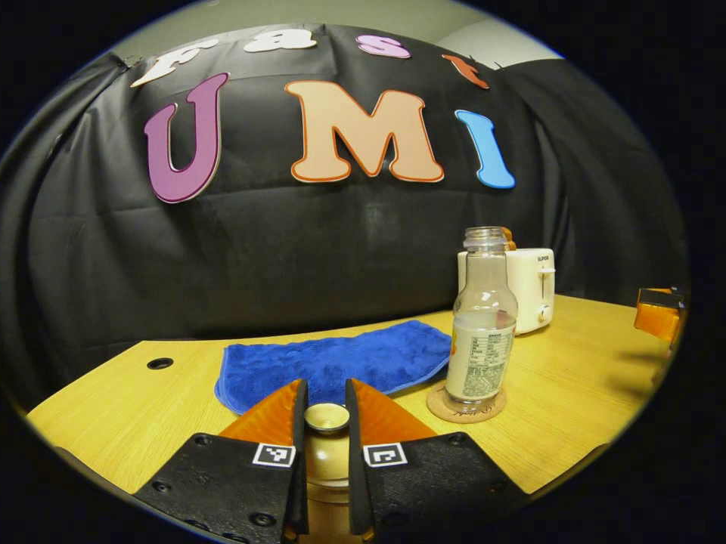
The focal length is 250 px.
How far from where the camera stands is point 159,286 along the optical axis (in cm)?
38.3

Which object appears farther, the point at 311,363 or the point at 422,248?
the point at 422,248

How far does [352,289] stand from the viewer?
50.9 centimetres

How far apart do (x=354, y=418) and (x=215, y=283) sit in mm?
447

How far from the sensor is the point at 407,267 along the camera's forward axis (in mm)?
535

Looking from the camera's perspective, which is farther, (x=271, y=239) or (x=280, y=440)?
(x=271, y=239)

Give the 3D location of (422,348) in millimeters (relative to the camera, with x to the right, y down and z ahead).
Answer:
(85, 118, 312)

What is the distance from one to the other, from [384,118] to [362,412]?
2.044 feet

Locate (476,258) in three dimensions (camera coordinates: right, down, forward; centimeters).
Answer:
(10.0, -1.3, 19.4)

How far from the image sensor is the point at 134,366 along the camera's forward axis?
25.3cm

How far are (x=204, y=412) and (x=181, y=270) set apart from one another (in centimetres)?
34.8

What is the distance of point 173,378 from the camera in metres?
0.25

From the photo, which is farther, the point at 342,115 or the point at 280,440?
the point at 342,115

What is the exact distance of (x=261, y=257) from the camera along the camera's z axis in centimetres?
44.7

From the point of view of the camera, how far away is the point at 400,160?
0.49 metres

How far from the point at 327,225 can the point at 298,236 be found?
65 millimetres

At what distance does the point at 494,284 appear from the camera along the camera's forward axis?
0.19m

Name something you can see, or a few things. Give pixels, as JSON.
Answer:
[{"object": "lid knob", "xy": [327, 416]}]
